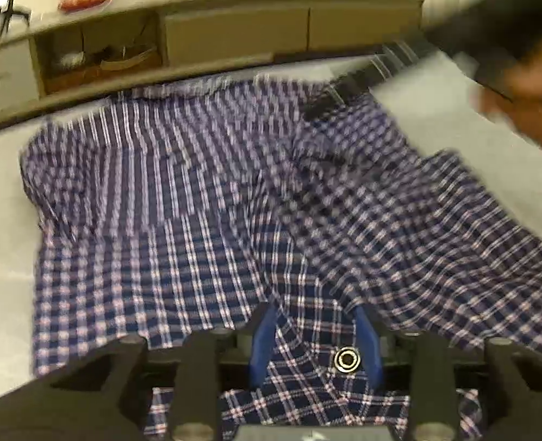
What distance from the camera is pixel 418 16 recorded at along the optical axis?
1.629 meters

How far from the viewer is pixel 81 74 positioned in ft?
4.358

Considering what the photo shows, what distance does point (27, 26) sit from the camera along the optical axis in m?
1.146

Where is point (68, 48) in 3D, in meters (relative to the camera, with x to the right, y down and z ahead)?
(-0.801, -0.657, 1.334)

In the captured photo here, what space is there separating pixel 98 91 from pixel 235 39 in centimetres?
54.4

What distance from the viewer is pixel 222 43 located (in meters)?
1.421

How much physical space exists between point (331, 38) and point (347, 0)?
0.183m

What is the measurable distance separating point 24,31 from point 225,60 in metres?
0.778

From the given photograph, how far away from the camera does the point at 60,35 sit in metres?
1.288

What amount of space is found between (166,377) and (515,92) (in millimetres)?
188

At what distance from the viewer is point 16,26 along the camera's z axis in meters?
1.151

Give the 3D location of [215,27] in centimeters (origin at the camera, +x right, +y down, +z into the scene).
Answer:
(-22.0, -70.7, 137.1)

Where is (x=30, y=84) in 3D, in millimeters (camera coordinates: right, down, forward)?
(-858, -467, 1187)

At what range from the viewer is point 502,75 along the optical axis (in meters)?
0.167

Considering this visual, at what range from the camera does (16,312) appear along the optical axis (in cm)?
22.3

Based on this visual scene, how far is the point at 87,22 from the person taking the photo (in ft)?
3.924
